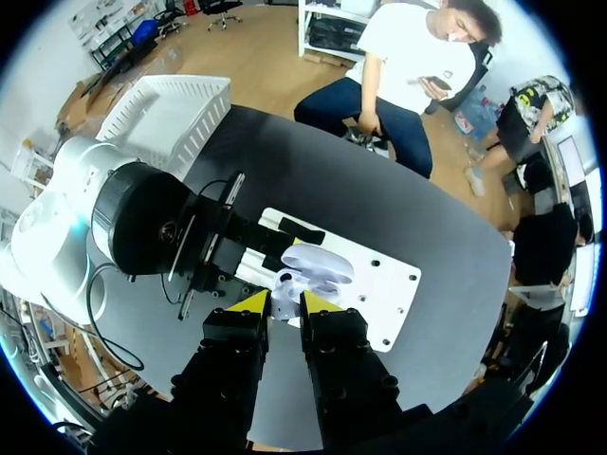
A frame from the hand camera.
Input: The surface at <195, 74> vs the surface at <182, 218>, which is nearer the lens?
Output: The surface at <182, 218>.
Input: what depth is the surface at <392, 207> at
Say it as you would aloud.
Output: Thirty-three centimetres.
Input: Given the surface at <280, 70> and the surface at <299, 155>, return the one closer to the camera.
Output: The surface at <299, 155>.
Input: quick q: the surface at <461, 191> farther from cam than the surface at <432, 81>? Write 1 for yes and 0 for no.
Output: 1
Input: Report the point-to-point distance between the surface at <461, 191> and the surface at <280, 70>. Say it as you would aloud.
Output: One hundred seventy-seven centimetres.
